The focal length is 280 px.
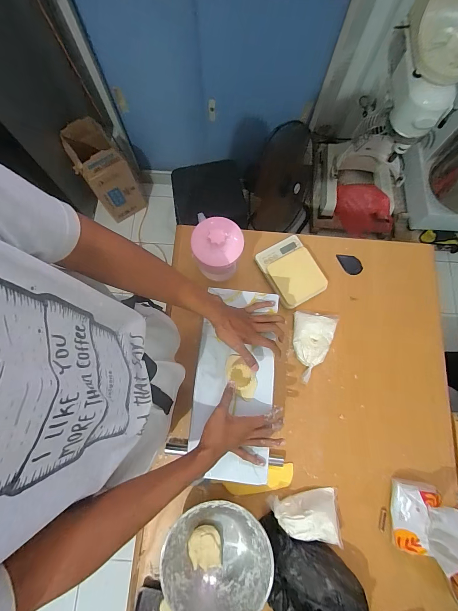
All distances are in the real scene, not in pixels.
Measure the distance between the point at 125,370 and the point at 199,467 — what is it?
195 millimetres

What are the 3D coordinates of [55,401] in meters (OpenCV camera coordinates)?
(-0.166, 0.092, 0.272)

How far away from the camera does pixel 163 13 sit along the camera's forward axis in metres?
0.93

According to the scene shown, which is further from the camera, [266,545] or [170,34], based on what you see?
[170,34]

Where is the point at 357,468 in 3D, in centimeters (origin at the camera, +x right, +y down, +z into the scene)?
(30.4, 38.5, 67.1)

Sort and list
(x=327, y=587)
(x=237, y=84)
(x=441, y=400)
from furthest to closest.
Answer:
1. (x=237, y=84)
2. (x=441, y=400)
3. (x=327, y=587)

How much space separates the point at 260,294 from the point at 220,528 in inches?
21.05

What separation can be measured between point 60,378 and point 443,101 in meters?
1.39

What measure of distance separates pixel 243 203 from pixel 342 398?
891 millimetres

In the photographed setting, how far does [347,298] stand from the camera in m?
0.78

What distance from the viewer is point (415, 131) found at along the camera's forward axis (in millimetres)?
1077

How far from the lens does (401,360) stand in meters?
0.74

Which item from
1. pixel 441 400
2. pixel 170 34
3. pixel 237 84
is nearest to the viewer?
pixel 441 400

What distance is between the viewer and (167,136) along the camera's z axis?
4.775 feet

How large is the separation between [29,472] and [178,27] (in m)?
1.31

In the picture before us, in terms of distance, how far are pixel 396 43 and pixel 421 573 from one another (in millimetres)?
1707

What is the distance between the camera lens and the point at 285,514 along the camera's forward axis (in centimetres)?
60.7

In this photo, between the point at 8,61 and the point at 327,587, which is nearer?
the point at 327,587

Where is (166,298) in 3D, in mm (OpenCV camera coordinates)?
(-100, -12, 458)

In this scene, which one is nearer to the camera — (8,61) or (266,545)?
(266,545)

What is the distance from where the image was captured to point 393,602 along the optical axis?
1.957ft

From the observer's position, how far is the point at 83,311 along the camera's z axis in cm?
32.9

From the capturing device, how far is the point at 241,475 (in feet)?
1.77
